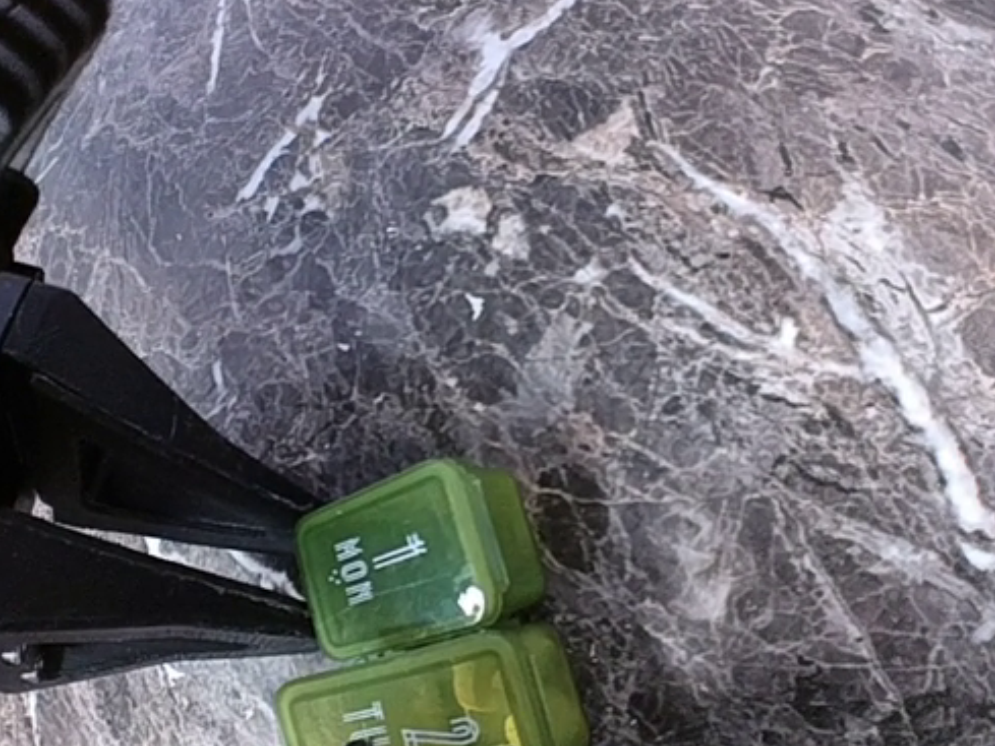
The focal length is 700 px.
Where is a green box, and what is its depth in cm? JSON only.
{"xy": [420, 560], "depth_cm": 11.2}
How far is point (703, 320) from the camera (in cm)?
11.9
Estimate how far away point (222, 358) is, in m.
0.18
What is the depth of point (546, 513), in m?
0.13
